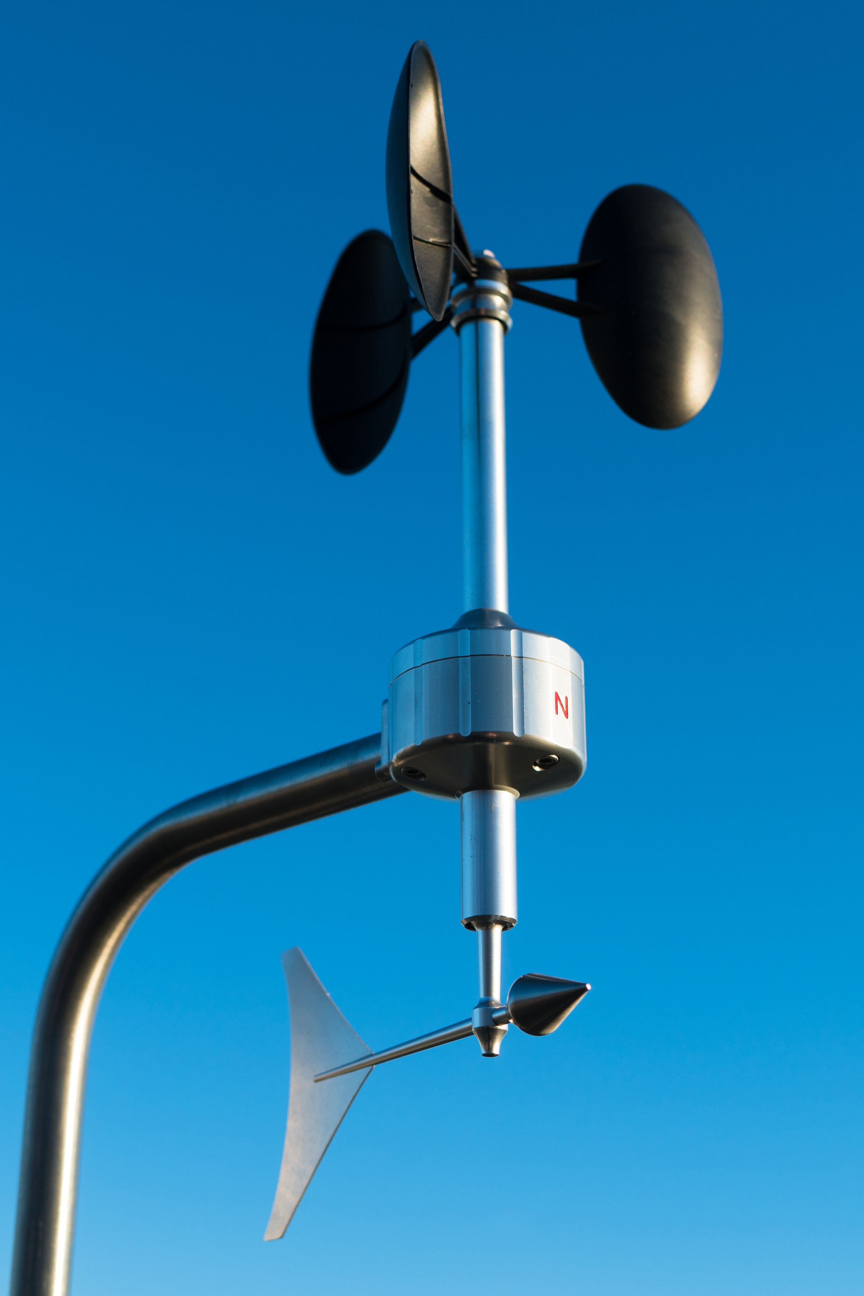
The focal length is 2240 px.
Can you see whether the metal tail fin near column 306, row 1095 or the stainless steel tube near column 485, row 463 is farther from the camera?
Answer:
The metal tail fin.
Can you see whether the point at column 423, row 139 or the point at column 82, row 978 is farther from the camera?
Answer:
The point at column 82, row 978.
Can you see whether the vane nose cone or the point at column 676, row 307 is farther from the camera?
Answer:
The point at column 676, row 307.
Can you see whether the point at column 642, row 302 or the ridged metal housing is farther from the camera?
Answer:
The point at column 642, row 302.
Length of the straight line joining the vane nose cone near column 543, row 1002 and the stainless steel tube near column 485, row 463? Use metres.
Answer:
Just about 0.223 m.
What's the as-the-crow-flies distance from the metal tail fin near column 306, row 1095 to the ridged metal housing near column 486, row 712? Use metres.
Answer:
0.301 m
